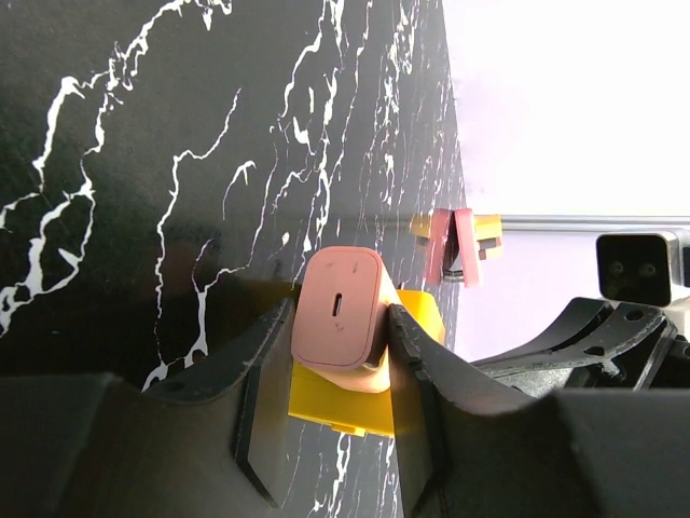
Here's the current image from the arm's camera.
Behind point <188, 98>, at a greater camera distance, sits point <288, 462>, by 6.9 cm.
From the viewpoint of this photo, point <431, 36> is 46.8 cm away.
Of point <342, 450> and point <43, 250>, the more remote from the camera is point <342, 450>.
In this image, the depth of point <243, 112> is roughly 14.7 cm.
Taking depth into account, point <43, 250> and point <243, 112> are 8.4 cm apart.
